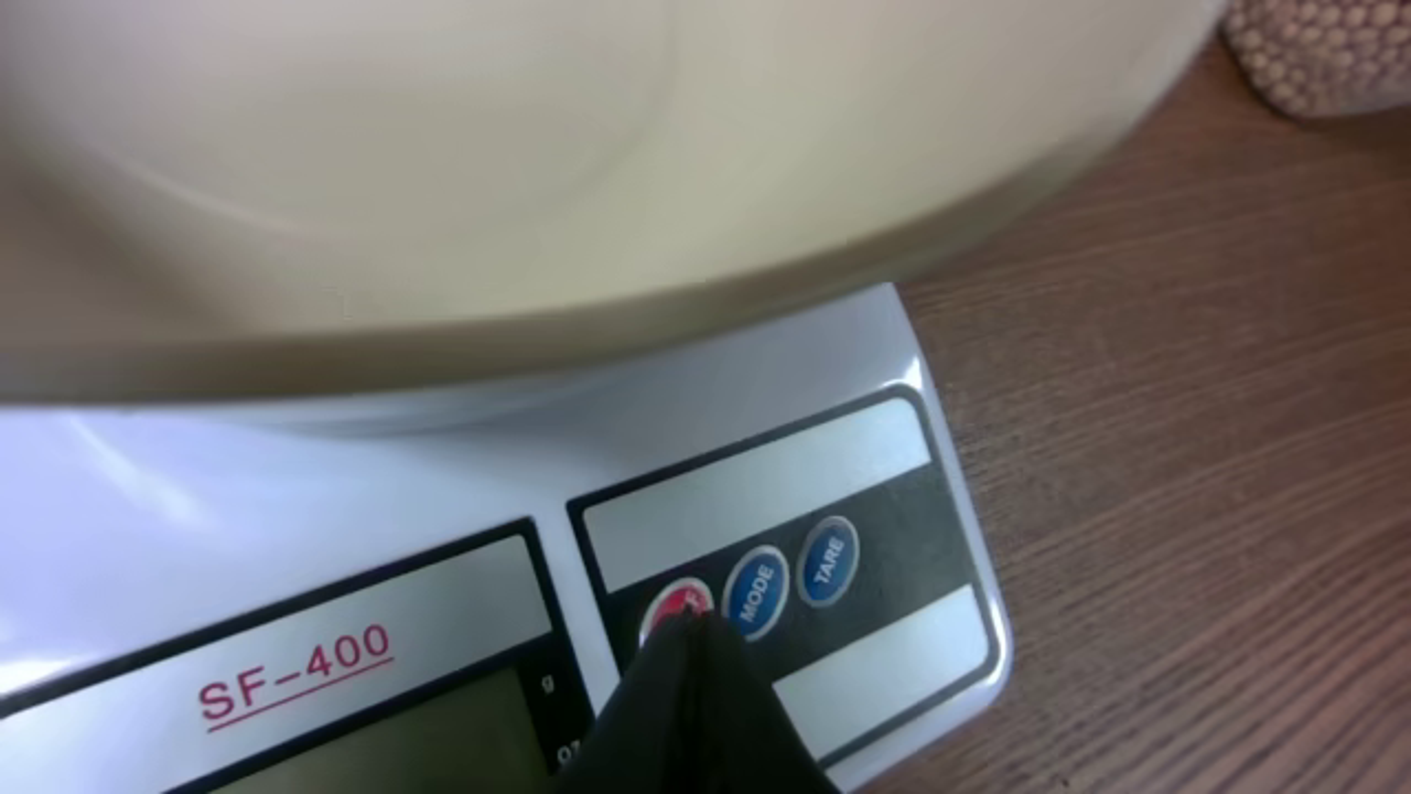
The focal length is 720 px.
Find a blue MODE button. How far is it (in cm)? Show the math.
Pixel: (757, 585)
Edge pixels: (734, 566), (782, 615)
Size in pixels = sqrt((782 - 734)**2 + (615 - 566)**2) = 69 px
Real size ~ 1.2 cm
Depth = focal length * real size / size in pixels = 720 * 1.2 / 69 = 12.5 cm
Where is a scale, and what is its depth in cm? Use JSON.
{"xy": [320, 614], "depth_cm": 9.4}
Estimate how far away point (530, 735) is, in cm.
10.2
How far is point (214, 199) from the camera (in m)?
0.087
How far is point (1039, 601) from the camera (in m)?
0.157
